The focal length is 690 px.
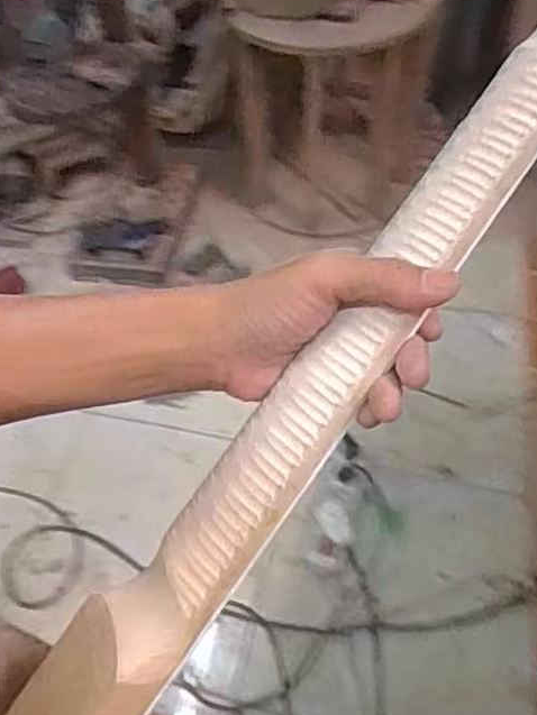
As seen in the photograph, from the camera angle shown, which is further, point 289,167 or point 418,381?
point 289,167

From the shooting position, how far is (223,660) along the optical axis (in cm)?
107.8

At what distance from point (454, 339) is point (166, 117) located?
85.4cm

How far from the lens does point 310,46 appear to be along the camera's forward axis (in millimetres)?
1293

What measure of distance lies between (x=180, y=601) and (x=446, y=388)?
106.1 centimetres

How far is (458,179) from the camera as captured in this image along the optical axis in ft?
1.09

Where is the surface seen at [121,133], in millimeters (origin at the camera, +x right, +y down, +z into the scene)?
(-368, -564, 1640)

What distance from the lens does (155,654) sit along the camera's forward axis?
1.178ft

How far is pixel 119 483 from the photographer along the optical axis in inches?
49.72

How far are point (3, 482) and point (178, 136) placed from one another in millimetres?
942

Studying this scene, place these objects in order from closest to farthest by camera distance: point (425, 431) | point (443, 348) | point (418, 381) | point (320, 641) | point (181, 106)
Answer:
1. point (418, 381)
2. point (320, 641)
3. point (425, 431)
4. point (443, 348)
5. point (181, 106)

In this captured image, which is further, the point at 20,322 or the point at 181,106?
the point at 181,106

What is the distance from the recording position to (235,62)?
1439 mm

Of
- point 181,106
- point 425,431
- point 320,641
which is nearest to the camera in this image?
point 320,641

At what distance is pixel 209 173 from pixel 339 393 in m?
1.52

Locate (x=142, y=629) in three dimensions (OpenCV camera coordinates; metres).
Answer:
(-0.064, 0.131, 0.365)

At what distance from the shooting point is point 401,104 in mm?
1451

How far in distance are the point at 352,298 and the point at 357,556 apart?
0.86 m

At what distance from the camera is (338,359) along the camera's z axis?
34.3 centimetres

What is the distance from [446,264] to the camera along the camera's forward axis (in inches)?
12.99

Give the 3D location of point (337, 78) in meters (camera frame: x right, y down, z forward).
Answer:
(0.146, -0.591, 1.388)

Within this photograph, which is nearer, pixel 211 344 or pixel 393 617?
pixel 211 344

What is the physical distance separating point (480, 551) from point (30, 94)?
1105 millimetres
